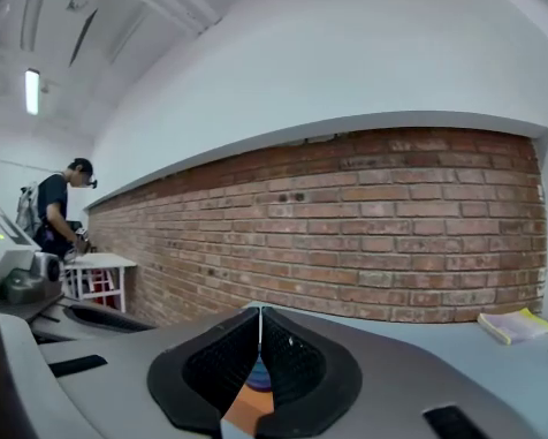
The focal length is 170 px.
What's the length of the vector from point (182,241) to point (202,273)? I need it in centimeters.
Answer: 24.2
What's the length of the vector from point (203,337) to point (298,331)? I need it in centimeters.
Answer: 4.7
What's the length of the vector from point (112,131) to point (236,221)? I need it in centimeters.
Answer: 265.3
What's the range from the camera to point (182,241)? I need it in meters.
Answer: 0.931
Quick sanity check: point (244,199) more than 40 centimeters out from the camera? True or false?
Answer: true
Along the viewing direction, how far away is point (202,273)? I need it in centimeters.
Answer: 83.9
